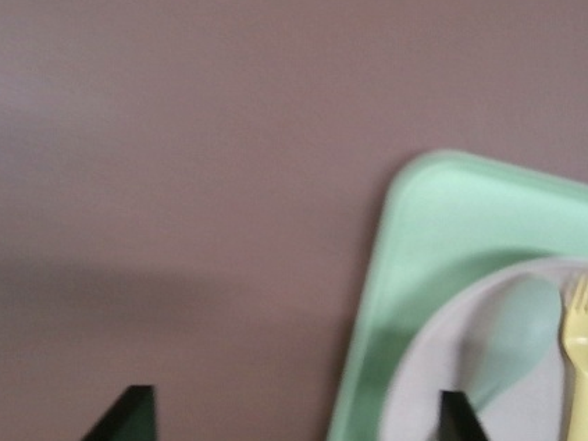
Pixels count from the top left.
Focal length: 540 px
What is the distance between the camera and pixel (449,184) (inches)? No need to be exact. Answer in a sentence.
The photo places pixel (449,184) at a depth of 12 inches.
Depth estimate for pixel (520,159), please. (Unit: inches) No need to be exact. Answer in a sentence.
From where the picture was taken, pixel (520,159) is about 12 inches away.
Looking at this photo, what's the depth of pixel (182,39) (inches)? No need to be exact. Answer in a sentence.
From where the picture was taken, pixel (182,39) is about 11 inches away.
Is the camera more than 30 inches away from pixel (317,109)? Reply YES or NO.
NO.
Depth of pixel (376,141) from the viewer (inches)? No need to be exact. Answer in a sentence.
The distance between the lens and pixel (376,141) is 12 inches.
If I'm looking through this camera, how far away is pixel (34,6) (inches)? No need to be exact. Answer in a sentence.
Looking through the camera, pixel (34,6) is about 11 inches away.
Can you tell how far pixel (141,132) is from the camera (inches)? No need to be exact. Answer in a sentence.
The distance between the lens and pixel (141,132) is 11 inches.
